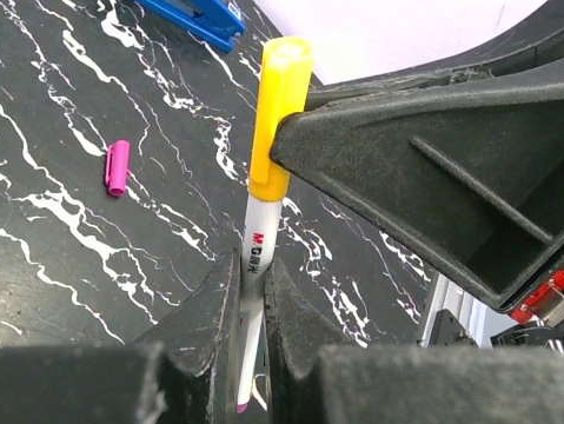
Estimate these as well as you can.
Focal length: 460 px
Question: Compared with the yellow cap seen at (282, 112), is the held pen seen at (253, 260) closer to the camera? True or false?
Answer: False

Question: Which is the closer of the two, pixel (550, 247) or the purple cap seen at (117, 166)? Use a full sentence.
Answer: Of pixel (550, 247) and the purple cap seen at (117, 166), the lower depth value goes to pixel (550, 247).

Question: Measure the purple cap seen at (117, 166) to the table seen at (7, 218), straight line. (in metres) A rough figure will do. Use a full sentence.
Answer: The table seen at (7, 218) lies at a distance from the purple cap seen at (117, 166) of about 0.08m.

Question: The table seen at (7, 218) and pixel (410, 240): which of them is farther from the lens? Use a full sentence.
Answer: Between the table seen at (7, 218) and pixel (410, 240), the more distant from the lens is the table seen at (7, 218).

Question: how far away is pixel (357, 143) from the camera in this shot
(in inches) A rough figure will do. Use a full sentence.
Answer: The camera is separated from pixel (357, 143) by 5in.

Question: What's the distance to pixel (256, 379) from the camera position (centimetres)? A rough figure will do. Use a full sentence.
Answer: The z-distance from the camera to pixel (256, 379) is 33cm.

